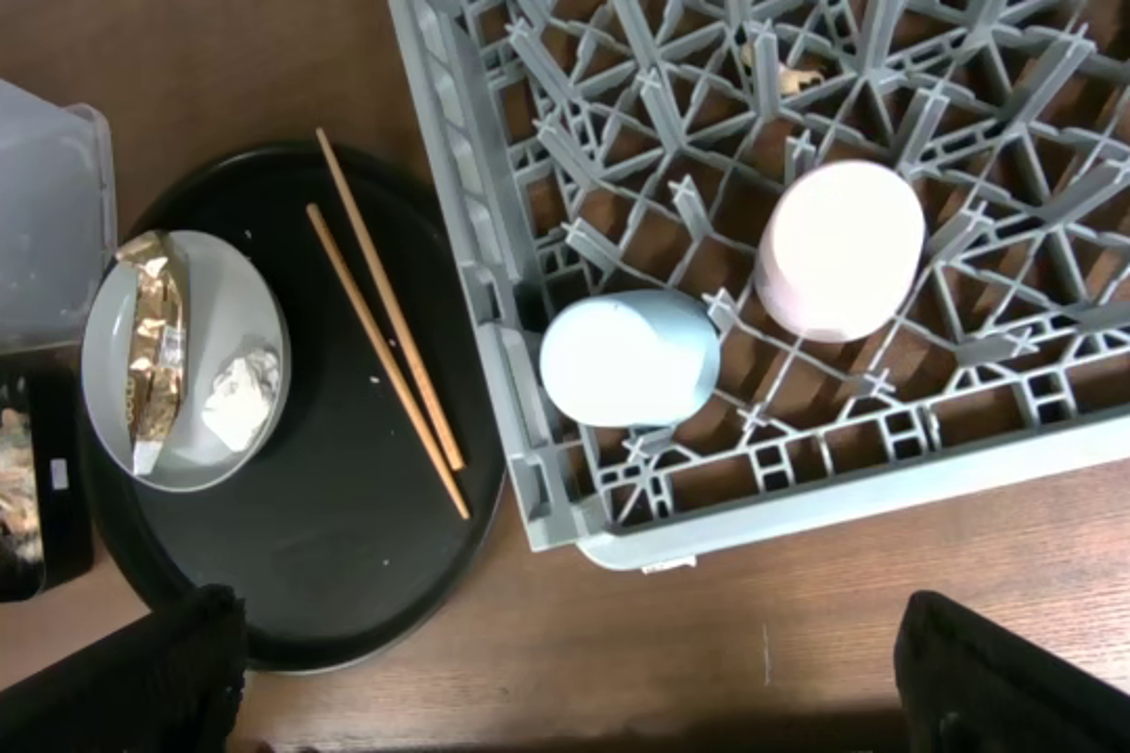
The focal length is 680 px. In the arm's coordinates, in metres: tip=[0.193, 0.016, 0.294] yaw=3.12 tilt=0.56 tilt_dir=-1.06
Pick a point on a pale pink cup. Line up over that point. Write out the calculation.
Pale pink cup: at (840, 243)
Where the gripper would land: (731, 461)
Gap right in the picture ≈ 0.051 m
Gap up in the picture ≈ 0.095 m
Picture right, in the arm's axes = (cos(yaw), sin(yaw)) = (cos(3.12), sin(3.12)) = (-1.000, 0.022)
Picture up, in the arm's axes = (-sin(yaw), cos(yaw)) = (-0.022, -1.000)
Move = gap right · picture right + gap up · picture up = 0.051 · (-1.000, 0.022) + 0.095 · (-0.022, -1.000) = (-0.053, -0.094) m
Goal = tip + move = (0.193, 0.016) + (-0.053, -0.094) = (0.140, -0.078) m
Distance to move = √((-0.053)² + (-0.094)²) = 0.108 m
Lined up before moving (within 0.02 m)? 0.108 ≥ 0.02, so no
